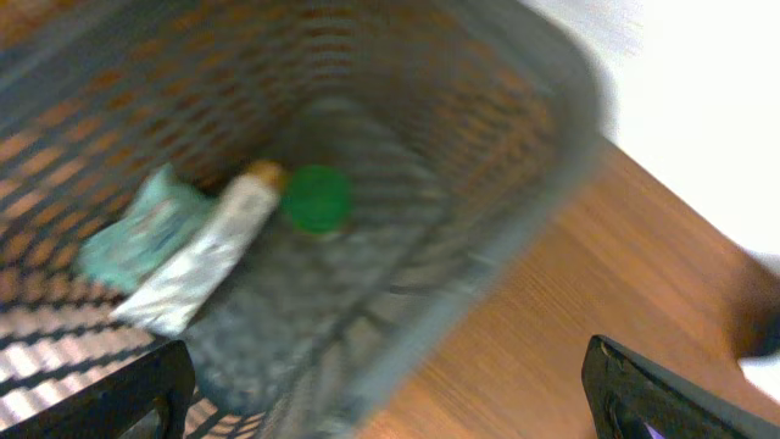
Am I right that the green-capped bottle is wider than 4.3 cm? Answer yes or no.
Yes.
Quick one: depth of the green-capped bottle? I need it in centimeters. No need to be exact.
40 cm.
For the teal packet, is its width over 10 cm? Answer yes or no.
No.
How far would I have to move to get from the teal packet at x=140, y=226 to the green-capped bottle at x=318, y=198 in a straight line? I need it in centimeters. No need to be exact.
17 cm.
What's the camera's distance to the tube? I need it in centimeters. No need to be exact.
40 cm.
